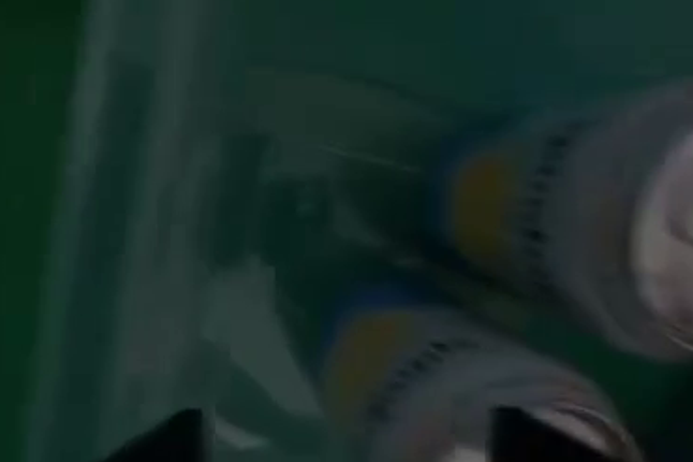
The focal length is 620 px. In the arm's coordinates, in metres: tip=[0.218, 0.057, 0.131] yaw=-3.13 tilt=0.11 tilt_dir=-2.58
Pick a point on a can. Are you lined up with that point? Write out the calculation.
Can: at (660, 210)
Going straight down, the gripper lands at: (274, 266)
Gap right in the image ≈ 0.068 m
Gap up in the image ≈ 0.035 m
Image right, in the arm's axes = (cos(yaw), sin(yaw)) = (cos(-3.13), sin(-3.13)) = (-1.000, -0.012)
Image up, in the arm's axes = (-sin(yaw), cos(yaw)) = (0.012, -1.000)
Move = gap right · image right + gap up · image up = 0.068 · (-1.000, -0.012) + 0.035 · (0.012, -1.000) = (-0.068, -0.036) m
Goal = tip + move = (0.218, 0.057) + (-0.068, -0.036) = (0.150, 0.021) m
Distance to move = √((-0.068)² + (-0.036)²) = 0.077 m
Lined up (within 0.02 m)? 0.077 ≥ 0.02, so no
